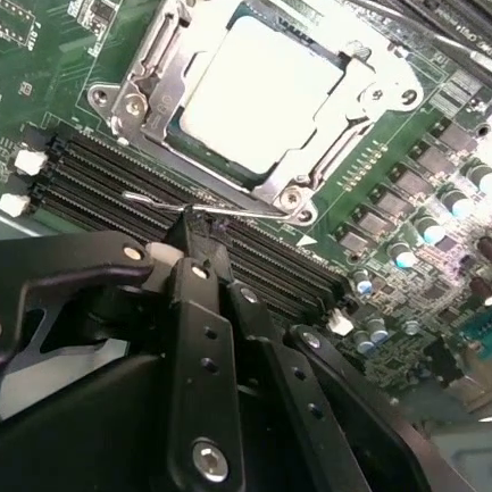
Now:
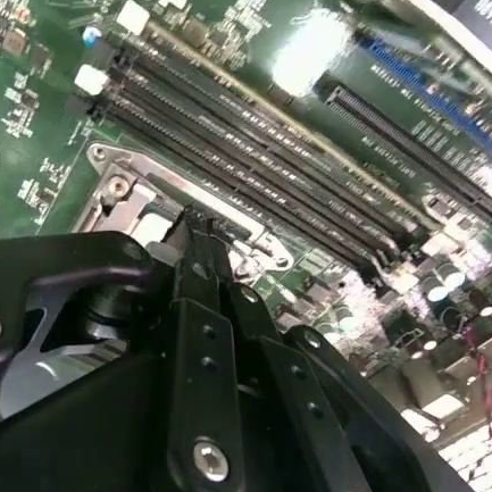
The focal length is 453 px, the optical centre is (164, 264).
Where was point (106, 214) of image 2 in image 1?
[184, 27]
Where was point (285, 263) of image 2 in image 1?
[412, 98]
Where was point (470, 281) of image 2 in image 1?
out of view
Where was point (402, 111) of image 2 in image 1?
out of view
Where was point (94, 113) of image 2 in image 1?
out of view
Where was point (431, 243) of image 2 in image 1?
out of view
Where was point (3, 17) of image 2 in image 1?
out of view
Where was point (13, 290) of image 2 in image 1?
on the gripper
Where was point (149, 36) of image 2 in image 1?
out of view
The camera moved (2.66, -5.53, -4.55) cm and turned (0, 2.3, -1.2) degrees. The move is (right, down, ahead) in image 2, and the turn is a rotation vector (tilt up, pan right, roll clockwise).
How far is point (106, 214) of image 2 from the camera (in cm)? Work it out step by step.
Same point in image 1: (184, 27)
Lens distortion: small
Corrected for the turn = (184, 27) rotated by (0, -2.3, 1.2) degrees = (171, 28)
Shift in y = 28 - 214 = -186 px
Pixels from centre = 28 - 264 = -236 px
Depth = (focal length * move down - pixels from centre * move ahead) / shift = (453 * (-5.53) - (-236) * (-4.55)) / (-186) = (-2505.09 - 1073.8) / (-186) = -3578.89 / (-186) = 19.2 cm
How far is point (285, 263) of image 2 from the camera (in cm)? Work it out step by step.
Same point in image 1: (412, 98)
Lens distortion: small
Corrected for the turn = (412, 98) rotated by (0, -2.3, 1.2) degrees = (392, 106)
Shift in y = 106 - 263 = -157 px
Pixels from centre = 106 - 264 = -158 px
Depth = (focal length * move down - pixels from centre * move ahead) / shift = (453 * (-5.53) - (-158) * (-4.55)) / (-157) = (-2505.09 - 718.9) / (-157) = -3223.99 / (-157) = 20.5 cm
